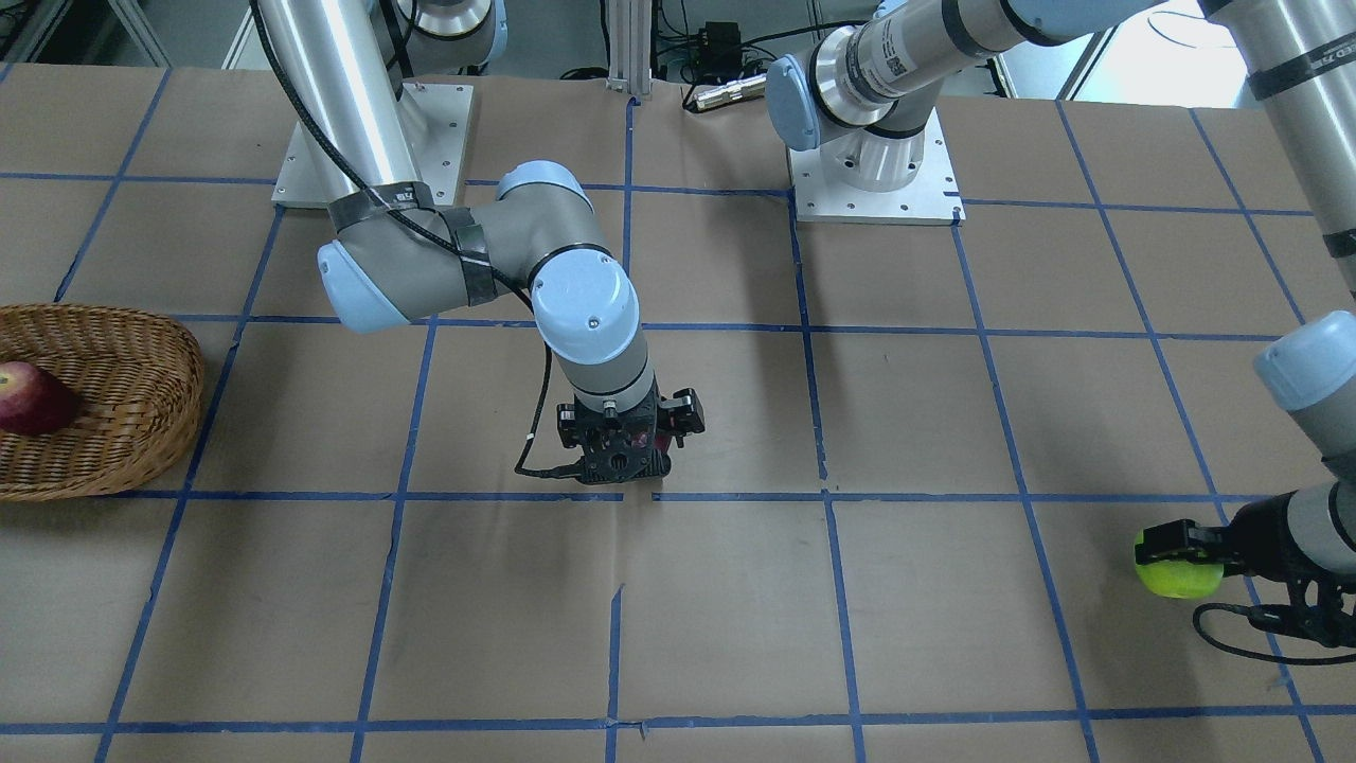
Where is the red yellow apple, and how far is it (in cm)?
(33, 403), 79.9 cm
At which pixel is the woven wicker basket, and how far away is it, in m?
(139, 376), 0.885 m
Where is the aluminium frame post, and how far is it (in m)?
(628, 21), 1.089 m
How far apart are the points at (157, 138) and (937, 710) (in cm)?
129.6
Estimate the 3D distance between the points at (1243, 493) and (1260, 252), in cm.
41.9
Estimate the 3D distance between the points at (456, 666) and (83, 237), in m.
0.798
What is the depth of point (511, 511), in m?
0.836
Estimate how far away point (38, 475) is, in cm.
81.0
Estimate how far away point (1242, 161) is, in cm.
118.1
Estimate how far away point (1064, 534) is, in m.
0.858
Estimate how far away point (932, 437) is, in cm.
90.9
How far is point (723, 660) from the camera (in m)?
0.770
